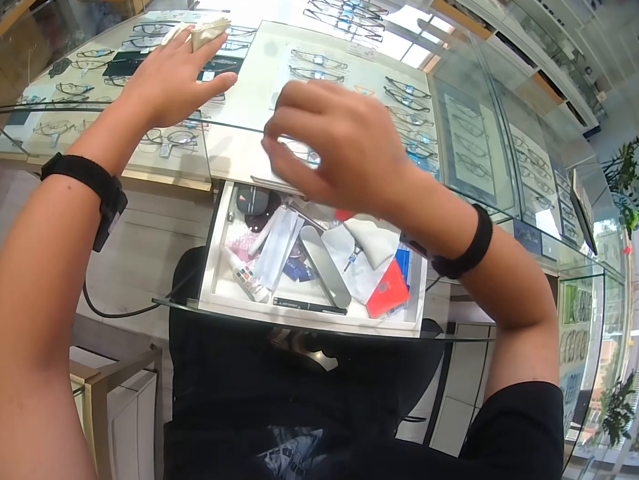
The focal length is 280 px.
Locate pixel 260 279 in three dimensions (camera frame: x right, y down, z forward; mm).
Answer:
(-105, 70, 490)

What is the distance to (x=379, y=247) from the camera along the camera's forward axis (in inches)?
22.43

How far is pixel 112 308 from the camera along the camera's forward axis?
907mm

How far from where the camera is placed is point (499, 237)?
0.774ft

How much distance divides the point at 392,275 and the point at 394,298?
0.05 metres

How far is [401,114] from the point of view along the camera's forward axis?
24.08 inches

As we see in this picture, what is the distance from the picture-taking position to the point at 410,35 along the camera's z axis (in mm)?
1980

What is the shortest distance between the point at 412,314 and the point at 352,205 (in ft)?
1.45

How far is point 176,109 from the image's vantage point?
0.785ft

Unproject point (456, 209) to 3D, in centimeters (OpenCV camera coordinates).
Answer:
(12.4, -2.7, 22.9)

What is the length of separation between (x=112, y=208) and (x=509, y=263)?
0.38m

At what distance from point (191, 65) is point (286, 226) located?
0.33 m

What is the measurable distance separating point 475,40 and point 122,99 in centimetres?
78.3

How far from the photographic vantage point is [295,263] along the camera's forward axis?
53.7 cm

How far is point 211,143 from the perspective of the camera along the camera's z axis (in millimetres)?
485

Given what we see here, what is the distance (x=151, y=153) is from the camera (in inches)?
17.52

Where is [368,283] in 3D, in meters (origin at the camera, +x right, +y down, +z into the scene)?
(0.100, 0.087, 0.566)
